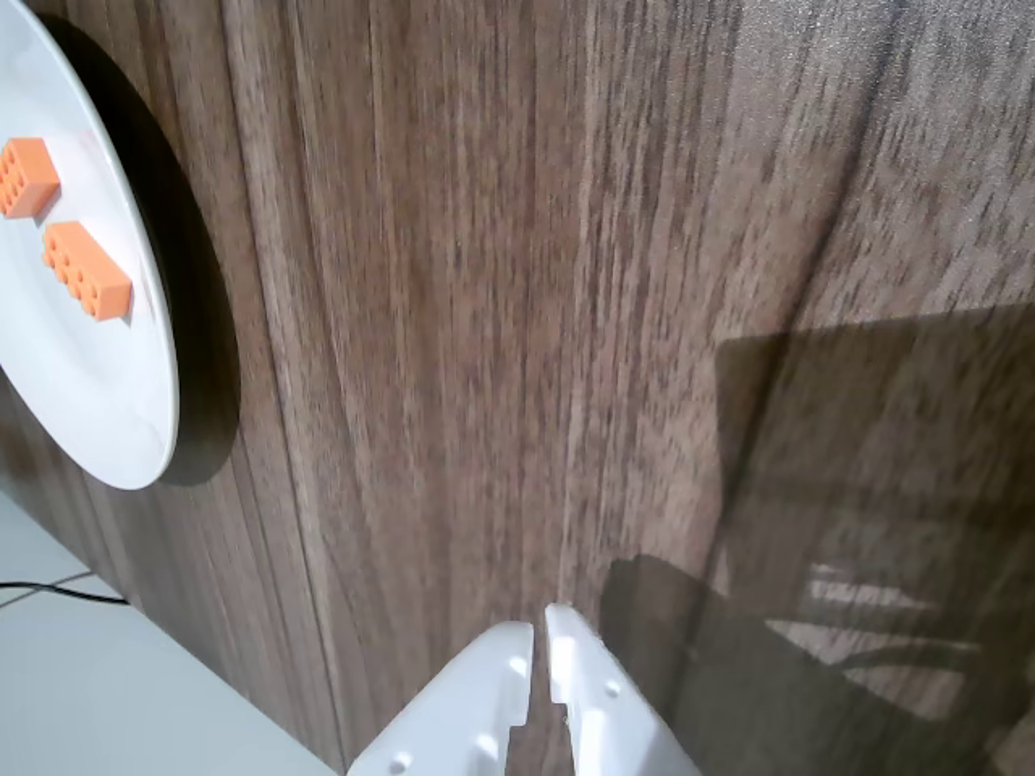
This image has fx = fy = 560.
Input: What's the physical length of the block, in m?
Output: 0.043
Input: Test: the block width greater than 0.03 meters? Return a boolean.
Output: False
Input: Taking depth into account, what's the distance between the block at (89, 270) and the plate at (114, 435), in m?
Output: 0.078
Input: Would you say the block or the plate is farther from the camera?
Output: plate
